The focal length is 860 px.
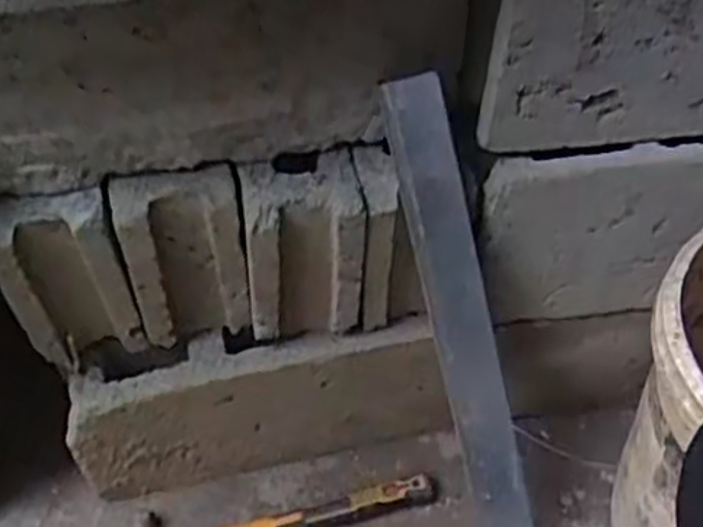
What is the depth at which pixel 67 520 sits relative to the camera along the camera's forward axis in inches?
37.35

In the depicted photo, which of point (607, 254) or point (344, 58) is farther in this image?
point (607, 254)

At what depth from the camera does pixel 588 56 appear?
0.652 m

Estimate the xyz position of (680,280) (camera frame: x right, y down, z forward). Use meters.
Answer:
(0.270, 0.014, 0.694)

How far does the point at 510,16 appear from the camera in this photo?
618 millimetres

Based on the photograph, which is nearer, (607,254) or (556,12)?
(556,12)

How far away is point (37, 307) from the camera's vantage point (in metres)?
0.750

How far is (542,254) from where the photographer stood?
2.551 ft

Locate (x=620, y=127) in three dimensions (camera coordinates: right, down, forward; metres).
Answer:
(0.226, -0.114, 0.710)

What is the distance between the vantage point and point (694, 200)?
76.6 cm

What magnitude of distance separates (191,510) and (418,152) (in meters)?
0.490

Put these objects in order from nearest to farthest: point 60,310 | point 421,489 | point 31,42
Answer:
1. point 31,42
2. point 60,310
3. point 421,489

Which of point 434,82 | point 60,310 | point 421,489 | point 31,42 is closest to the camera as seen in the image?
point 31,42

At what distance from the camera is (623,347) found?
3.019 ft

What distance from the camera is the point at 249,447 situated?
36.36 inches

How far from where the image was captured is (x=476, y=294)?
0.726 metres

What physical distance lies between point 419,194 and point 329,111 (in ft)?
0.324

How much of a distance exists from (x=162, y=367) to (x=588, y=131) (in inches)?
17.73

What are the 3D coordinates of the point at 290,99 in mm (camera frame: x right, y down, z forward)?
(-48, -129, 679)

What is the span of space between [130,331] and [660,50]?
520 millimetres

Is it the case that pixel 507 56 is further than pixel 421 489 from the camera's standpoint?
No

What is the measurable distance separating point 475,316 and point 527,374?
216mm

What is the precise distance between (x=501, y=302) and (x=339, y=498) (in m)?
0.281
